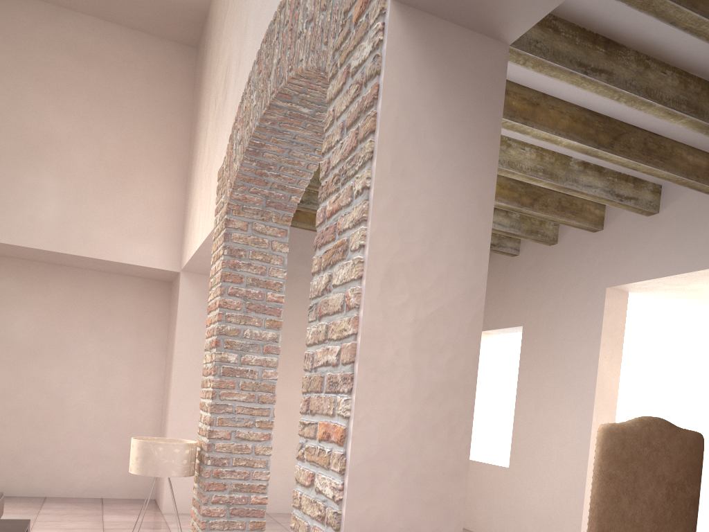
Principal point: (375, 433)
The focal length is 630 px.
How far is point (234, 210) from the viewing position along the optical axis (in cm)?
370

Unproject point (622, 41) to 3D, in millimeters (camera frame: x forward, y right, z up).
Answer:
(2832, 1115, 1771)

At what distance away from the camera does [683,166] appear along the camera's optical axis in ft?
12.4

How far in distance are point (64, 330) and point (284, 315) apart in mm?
2109

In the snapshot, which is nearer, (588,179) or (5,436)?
(588,179)

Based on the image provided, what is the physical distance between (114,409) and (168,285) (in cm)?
137

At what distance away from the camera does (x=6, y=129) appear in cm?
517

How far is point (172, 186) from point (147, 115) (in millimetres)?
625

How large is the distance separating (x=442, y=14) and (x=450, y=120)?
27 cm

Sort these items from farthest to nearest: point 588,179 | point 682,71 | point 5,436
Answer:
point 5,436, point 588,179, point 682,71

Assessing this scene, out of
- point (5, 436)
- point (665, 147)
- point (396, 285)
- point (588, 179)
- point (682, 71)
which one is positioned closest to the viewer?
point (396, 285)

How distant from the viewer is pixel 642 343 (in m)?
8.22

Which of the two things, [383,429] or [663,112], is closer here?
[383,429]

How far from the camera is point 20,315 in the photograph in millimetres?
5900

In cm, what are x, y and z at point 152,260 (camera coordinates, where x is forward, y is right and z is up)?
(570, -203, 157)

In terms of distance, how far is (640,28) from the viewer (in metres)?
2.73

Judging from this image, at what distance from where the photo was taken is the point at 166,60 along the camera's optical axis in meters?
5.63

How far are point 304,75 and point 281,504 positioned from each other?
4519 mm

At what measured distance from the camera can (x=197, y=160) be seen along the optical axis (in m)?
5.14

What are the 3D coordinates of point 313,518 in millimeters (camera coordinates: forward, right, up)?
(1920, -189, -259)

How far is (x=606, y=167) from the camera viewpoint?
13.9ft

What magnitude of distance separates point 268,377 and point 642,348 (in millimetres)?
6059

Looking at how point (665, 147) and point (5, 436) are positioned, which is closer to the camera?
point (665, 147)
